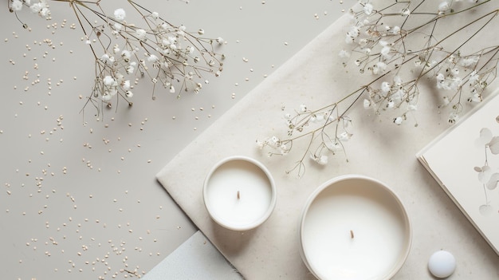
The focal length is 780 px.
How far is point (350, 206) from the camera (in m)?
0.680
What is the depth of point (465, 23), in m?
0.707
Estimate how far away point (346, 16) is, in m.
0.707
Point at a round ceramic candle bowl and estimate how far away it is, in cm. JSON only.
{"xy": [239, 193], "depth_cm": 67.8}
